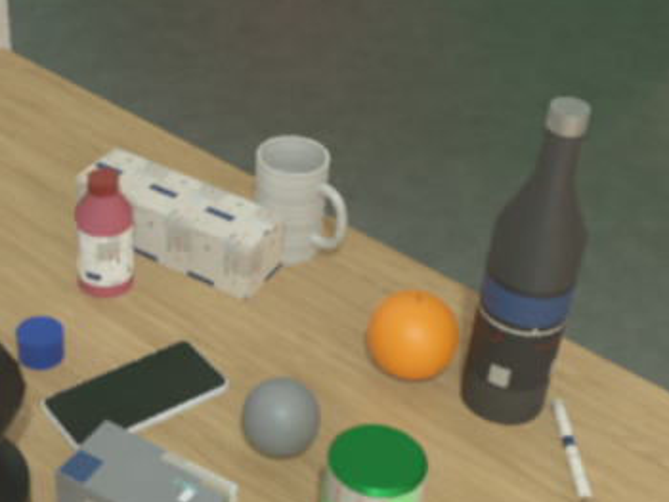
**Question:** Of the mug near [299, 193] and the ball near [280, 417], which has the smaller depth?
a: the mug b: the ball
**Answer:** b

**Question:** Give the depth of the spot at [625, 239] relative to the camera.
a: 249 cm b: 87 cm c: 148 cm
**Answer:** a

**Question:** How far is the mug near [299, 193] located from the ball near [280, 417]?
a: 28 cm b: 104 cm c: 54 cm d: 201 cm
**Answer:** a

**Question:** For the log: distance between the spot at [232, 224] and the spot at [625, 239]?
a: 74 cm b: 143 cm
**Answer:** b

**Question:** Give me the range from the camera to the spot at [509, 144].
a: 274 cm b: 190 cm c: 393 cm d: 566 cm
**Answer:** a

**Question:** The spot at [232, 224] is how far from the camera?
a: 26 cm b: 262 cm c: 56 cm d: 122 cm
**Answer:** d

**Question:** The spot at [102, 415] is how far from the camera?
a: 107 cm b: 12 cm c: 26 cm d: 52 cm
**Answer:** a

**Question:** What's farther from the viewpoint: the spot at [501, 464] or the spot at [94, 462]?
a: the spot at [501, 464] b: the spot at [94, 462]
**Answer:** a

